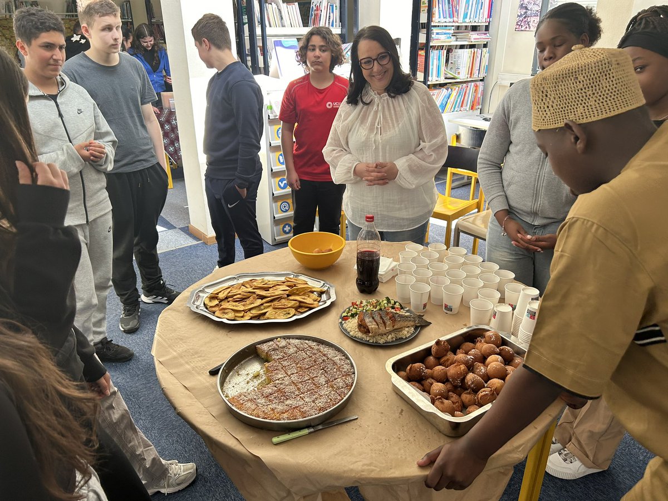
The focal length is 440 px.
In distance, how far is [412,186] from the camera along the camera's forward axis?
2.14 metres

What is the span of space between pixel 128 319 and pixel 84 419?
2.10m

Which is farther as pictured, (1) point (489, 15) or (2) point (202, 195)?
(1) point (489, 15)

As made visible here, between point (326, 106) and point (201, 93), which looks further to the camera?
point (201, 93)

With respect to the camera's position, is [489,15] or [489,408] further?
[489,15]

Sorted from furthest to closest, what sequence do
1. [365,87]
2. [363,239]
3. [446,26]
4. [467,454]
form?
1. [446,26]
2. [365,87]
3. [363,239]
4. [467,454]

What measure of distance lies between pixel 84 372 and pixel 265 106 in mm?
2733

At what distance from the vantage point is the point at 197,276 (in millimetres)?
3500

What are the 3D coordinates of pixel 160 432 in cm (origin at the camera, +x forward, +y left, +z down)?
(205, 80, 84)

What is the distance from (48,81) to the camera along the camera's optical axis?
205cm

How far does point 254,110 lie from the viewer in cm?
271

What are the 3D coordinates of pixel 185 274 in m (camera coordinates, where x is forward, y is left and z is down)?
(3.54, 1.19, 0.19)

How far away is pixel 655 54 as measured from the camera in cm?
152

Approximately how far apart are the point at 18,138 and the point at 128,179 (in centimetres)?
167

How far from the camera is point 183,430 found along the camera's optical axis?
6.75 feet

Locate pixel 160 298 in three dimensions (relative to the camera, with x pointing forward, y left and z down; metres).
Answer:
(3.14, 1.24, 0.34)

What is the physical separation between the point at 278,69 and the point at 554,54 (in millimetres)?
2565

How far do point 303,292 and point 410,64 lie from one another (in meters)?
3.74

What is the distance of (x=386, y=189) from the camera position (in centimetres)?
220

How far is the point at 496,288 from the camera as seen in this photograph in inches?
62.1

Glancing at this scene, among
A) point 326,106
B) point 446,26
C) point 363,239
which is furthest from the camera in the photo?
point 446,26

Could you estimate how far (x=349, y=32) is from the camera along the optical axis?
186 inches

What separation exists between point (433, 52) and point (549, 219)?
4175 millimetres
